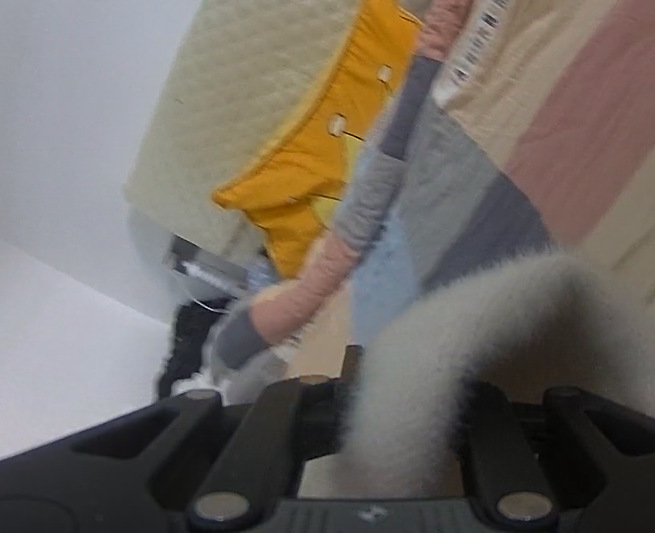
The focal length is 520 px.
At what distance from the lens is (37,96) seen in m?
1.370

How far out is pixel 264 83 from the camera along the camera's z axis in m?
1.184

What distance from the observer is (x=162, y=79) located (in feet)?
4.334

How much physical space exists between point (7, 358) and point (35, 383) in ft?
0.433

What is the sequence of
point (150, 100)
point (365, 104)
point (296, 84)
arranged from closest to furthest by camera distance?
point (365, 104) < point (296, 84) < point (150, 100)

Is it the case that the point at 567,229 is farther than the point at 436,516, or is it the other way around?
the point at 567,229

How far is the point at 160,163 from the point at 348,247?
0.772 metres

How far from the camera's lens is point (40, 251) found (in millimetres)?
1718

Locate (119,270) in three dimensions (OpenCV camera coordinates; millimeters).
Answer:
(-746, 22, 1745)

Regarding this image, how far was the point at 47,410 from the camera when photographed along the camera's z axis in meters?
1.396

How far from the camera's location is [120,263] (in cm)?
172.4

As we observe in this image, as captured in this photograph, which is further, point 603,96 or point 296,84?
point 296,84

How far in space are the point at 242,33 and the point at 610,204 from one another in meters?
1.022

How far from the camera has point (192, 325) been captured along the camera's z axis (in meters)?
1.669

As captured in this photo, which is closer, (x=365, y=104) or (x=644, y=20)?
(x=644, y=20)

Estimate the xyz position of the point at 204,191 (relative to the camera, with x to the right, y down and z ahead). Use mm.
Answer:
(-341, -203, 1388)

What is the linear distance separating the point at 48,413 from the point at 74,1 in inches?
47.80

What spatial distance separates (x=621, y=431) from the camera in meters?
0.075

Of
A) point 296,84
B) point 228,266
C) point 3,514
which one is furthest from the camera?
point 228,266

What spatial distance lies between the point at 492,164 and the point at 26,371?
153.9cm

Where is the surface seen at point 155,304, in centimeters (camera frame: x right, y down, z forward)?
(-63.2, 14.4, 181.6)

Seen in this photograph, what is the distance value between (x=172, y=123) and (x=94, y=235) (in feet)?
1.983

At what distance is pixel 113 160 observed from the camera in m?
1.488
